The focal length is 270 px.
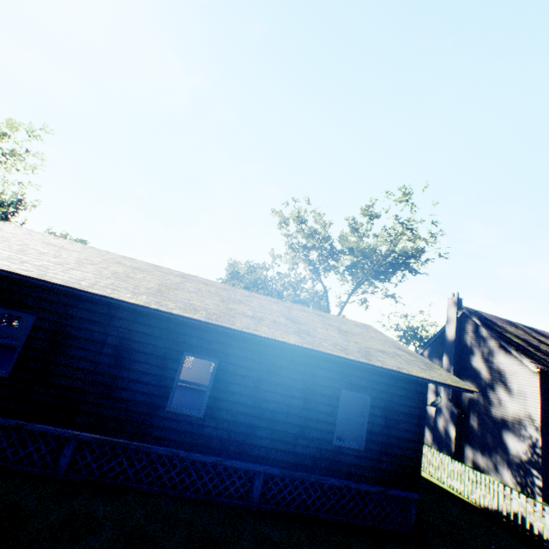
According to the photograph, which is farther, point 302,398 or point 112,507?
point 302,398

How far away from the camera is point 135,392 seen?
7484 millimetres

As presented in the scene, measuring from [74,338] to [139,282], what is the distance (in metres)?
2.30

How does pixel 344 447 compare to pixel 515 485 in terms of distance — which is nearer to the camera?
pixel 344 447

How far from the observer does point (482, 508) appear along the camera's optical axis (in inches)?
462

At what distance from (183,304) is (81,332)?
279cm

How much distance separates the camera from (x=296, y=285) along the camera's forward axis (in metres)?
32.9

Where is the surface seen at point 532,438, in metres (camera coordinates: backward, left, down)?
(-15.96, -14.99, 9.55)

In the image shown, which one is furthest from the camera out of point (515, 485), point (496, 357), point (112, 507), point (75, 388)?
point (496, 357)

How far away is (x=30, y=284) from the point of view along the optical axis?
7504mm

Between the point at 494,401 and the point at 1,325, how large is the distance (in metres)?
30.9

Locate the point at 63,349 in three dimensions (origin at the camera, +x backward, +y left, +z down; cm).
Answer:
(-734, 565, 201)

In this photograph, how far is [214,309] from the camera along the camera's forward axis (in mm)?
8422

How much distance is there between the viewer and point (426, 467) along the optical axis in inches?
627

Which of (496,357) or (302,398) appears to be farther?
(496,357)

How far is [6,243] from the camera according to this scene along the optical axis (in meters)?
8.70

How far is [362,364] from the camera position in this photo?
25.5 ft

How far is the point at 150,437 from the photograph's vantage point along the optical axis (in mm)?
7336

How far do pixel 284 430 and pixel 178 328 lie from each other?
431 cm

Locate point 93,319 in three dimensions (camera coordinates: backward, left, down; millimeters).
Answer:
(-7648, 5031, 1255)

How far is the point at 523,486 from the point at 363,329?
46.6ft

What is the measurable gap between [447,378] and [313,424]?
4.44 m

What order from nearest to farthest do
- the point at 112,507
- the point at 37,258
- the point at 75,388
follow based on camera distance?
the point at 112,507
the point at 75,388
the point at 37,258
